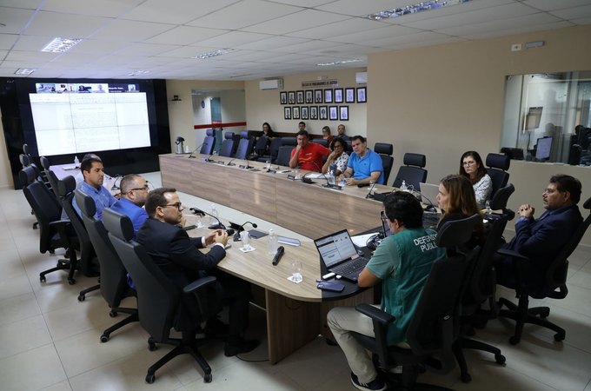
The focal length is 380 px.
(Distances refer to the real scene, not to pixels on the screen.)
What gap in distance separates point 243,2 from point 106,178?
343 centimetres

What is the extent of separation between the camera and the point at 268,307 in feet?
8.14

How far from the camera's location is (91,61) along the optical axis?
6234mm

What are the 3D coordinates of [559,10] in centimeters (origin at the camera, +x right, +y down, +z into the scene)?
(249, -174, 363)

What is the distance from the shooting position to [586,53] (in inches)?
173

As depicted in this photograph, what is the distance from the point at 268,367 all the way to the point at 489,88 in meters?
4.69

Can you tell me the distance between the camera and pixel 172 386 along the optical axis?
8.00ft

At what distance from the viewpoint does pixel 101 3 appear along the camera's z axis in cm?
296

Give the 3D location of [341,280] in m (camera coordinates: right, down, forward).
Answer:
(0.27, 0.50, 2.28)

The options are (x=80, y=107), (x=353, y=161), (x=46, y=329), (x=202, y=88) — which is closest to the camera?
(x=46, y=329)

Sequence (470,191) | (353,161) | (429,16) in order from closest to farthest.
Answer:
(470,191)
(429,16)
(353,161)

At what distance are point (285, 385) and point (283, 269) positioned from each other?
2.34 ft

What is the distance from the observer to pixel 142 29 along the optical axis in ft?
12.9

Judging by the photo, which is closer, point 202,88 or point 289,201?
point 289,201

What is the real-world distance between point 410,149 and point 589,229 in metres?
2.64

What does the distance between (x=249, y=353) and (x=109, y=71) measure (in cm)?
732

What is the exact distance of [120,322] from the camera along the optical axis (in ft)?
9.82

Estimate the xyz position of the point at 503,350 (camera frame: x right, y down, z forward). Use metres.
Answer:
(1.47, 1.09, 2.71)

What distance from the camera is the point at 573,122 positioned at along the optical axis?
191 inches

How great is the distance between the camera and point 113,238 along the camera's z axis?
7.69 ft

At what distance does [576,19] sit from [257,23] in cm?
334

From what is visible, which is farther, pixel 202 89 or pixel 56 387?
pixel 202 89

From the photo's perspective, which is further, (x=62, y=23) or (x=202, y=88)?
(x=202, y=88)
